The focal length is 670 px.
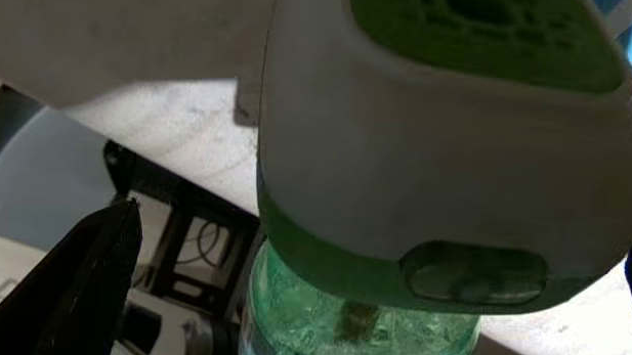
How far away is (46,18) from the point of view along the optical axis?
0.188 meters

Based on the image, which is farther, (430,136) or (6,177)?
(6,177)

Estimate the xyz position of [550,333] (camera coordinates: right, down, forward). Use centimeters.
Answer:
(10.8, 7.1, 29.4)

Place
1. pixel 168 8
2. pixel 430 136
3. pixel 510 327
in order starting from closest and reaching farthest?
pixel 430 136 → pixel 168 8 → pixel 510 327

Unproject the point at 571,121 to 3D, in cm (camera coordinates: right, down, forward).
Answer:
(3.0, -0.7, 7.9)

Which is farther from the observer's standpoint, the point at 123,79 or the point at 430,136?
the point at 123,79

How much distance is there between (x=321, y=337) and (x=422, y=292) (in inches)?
1.49

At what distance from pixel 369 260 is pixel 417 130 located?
0.017 m

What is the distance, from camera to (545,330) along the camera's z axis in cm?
29.3

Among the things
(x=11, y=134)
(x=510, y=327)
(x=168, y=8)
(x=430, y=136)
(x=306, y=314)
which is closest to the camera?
(x=430, y=136)

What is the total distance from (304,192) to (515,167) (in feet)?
0.083

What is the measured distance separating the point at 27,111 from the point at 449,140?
0.831 m

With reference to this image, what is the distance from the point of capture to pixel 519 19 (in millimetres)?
93

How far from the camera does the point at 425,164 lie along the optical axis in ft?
0.251

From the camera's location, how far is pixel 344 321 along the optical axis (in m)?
0.111

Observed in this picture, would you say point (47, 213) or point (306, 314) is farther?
point (47, 213)

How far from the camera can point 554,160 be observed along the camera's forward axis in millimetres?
77

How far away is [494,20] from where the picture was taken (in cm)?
9.6

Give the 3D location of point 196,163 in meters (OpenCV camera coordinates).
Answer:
(-0.040, -0.004, 0.226)

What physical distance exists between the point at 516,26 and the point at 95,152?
0.833 meters

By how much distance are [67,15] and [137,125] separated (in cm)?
4.0

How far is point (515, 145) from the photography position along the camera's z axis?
77 mm

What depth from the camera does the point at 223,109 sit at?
0.694ft
